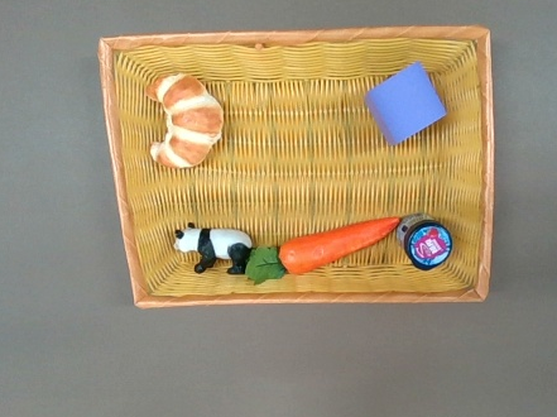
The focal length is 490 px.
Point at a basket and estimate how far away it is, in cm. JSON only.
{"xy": [303, 162], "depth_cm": 56.8}
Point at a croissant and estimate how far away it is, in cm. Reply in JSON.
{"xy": [193, 110], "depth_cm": 51.1}
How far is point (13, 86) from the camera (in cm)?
55.7
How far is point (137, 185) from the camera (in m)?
0.544
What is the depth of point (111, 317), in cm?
61.4
